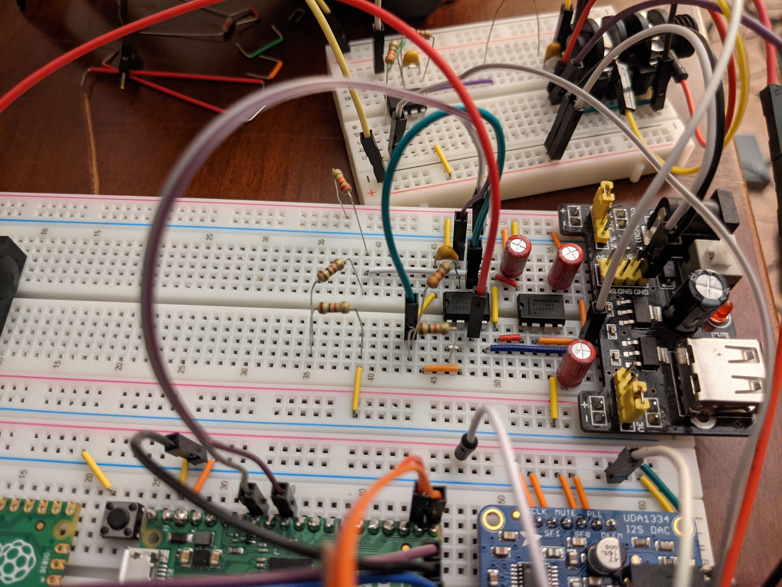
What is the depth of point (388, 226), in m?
0.101
